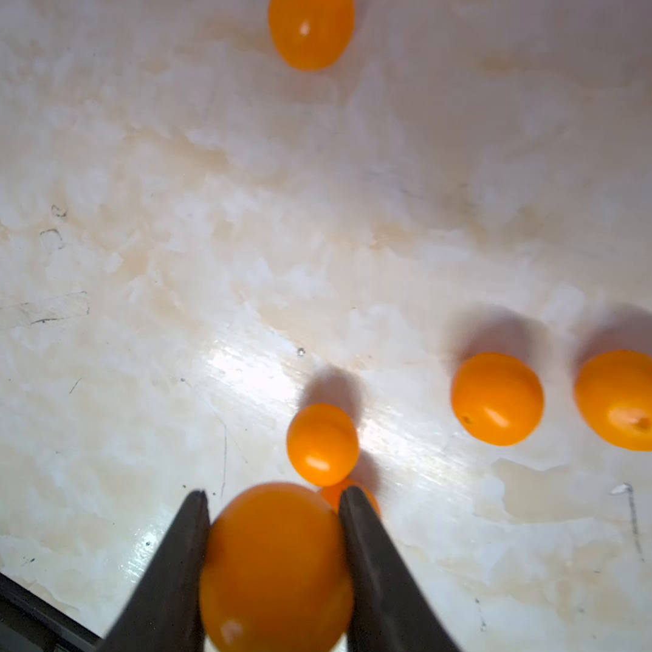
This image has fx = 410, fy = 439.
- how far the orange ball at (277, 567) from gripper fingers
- 1.8 centimeters
